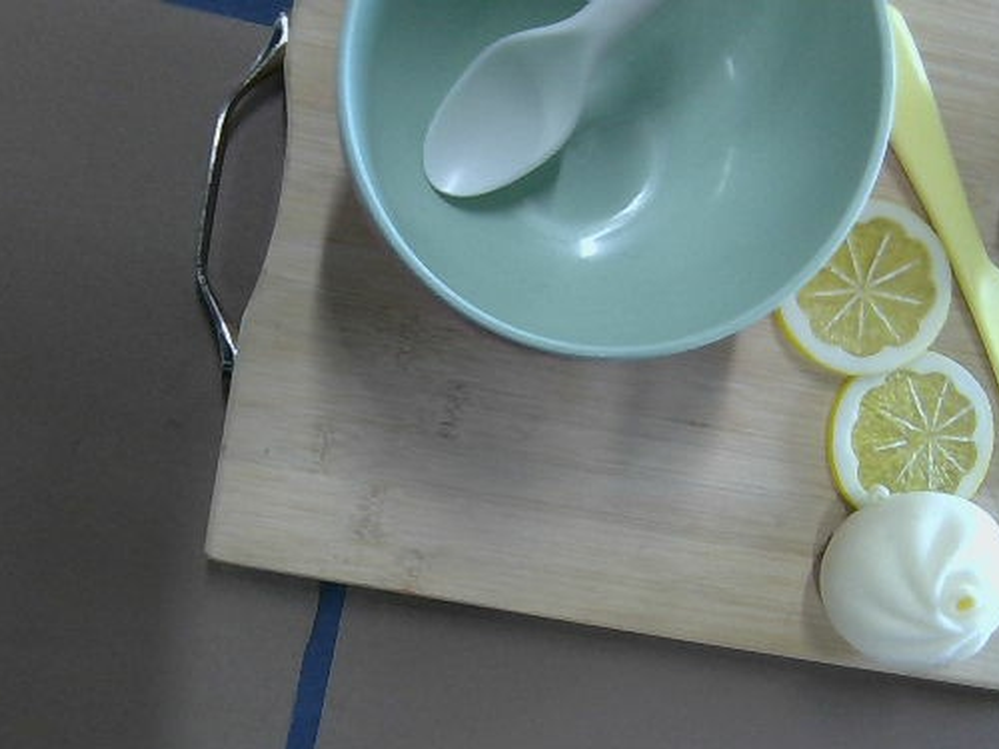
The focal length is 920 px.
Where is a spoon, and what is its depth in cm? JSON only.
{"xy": [510, 110], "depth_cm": 26.2}
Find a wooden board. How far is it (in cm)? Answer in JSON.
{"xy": [418, 454], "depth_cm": 30.2}
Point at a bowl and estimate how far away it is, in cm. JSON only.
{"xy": [720, 168], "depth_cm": 26.5}
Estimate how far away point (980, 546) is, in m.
0.29
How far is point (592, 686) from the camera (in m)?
0.32
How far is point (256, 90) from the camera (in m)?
0.30
